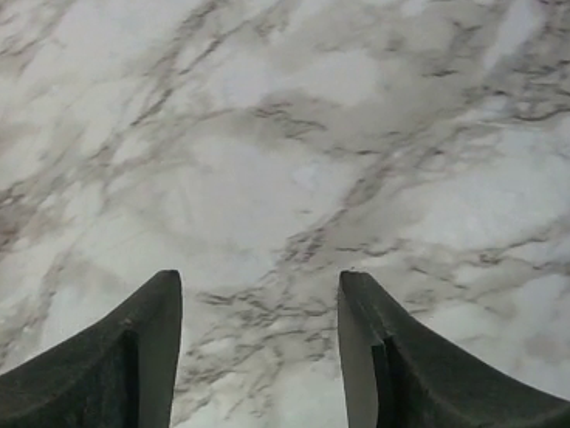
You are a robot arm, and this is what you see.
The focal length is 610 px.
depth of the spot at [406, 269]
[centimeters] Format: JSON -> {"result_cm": 29.4}
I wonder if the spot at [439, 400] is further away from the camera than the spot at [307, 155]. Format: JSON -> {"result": false}
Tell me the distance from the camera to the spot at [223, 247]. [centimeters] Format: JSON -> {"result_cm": 32.5}
